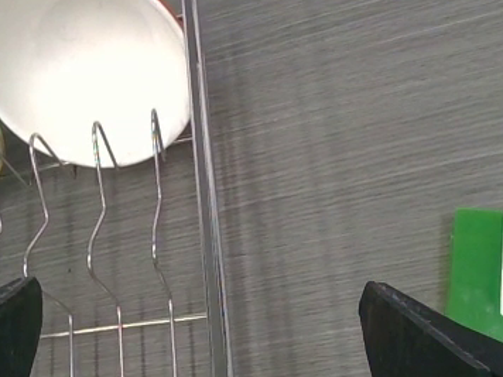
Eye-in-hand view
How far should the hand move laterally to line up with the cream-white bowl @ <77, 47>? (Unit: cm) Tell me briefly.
Probably 6.7 cm left.
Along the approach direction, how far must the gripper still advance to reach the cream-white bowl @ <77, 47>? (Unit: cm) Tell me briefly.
Close to 17.5 cm.
